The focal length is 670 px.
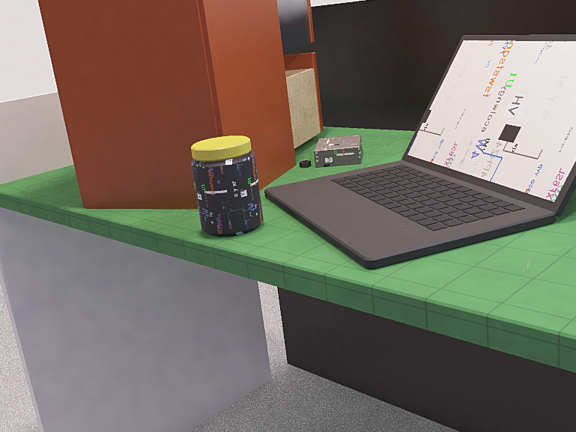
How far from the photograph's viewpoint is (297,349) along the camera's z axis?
1819 millimetres

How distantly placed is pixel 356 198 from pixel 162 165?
269 mm

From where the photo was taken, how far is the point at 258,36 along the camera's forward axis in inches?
37.48

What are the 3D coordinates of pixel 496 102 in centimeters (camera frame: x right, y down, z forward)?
(26.0, -14.2, 84.3)

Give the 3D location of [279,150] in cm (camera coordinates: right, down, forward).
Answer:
(-1.4, -10.0, 102.0)

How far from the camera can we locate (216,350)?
1.648m

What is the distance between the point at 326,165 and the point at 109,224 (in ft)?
1.127

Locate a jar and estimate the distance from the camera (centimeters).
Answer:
(226, 186), 75.5 centimeters

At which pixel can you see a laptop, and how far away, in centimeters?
(464, 158), 85.6 centimeters

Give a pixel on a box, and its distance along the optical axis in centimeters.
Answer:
[338,151], 103.8 centimeters

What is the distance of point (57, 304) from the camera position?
1329mm

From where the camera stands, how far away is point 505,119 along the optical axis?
2.671 ft

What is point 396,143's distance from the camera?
1151 mm

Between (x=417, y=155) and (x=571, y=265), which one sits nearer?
(x=571, y=265)

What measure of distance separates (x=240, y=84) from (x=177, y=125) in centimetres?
10.2

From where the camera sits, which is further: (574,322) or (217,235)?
(217,235)

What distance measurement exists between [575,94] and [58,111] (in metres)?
0.931

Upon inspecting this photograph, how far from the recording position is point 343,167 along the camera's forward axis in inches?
40.67

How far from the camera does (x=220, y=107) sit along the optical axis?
852 millimetres
